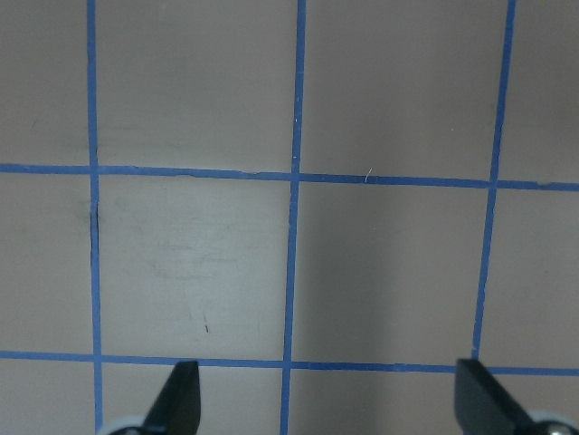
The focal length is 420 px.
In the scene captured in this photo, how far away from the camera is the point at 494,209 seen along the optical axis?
511 millimetres

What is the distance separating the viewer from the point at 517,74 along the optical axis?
49.0 centimetres

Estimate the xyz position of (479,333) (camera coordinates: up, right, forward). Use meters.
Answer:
(-0.149, 0.236, 0.531)

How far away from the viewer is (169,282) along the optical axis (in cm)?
51.8

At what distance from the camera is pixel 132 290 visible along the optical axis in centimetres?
51.9

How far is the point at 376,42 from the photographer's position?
48.3cm

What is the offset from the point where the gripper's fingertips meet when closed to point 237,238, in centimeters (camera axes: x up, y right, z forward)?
(3.2, -8.0, 35.1)

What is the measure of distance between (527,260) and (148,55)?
519mm

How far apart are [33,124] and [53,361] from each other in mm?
294

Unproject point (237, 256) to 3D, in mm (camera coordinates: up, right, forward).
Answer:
(-48, -69, 515)

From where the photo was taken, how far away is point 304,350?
532mm

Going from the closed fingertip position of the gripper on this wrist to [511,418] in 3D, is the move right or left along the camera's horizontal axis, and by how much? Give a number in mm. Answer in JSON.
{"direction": "right", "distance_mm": 46}

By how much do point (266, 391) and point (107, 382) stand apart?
0.204m

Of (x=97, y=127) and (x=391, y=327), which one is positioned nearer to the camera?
(x=97, y=127)

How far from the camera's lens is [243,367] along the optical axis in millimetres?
534

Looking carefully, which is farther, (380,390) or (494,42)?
(380,390)

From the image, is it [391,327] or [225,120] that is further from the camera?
[391,327]

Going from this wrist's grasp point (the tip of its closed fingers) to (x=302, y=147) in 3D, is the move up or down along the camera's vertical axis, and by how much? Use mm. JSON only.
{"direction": "up", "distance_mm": 141}

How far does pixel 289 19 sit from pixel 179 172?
0.219m

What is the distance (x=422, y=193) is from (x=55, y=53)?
1.509ft

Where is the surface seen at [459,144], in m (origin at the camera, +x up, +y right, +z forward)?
(0.086, 0.198, 0.500)

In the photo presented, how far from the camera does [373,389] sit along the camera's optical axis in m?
0.540

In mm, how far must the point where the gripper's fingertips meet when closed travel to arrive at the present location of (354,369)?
405

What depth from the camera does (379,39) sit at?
0.483m

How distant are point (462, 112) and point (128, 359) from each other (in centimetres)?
51.1
